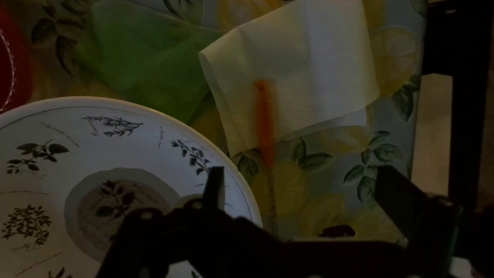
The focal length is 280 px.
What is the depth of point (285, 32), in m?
0.298
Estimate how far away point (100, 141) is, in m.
0.300
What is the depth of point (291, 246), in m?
0.084
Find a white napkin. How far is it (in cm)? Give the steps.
Pixel: (301, 47)
Edge pixels: (211, 90), (371, 52)
Size in pixels = sqrt((371 - 211)^2 + (90 - 52)^2) = 164 px
Physical size: about 17.6 cm
Distance = focal length * physical size / size in pixels = 280 * 17.6 / 164 = 30.0 cm
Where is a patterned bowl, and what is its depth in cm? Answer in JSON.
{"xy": [102, 158], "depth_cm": 31.7}
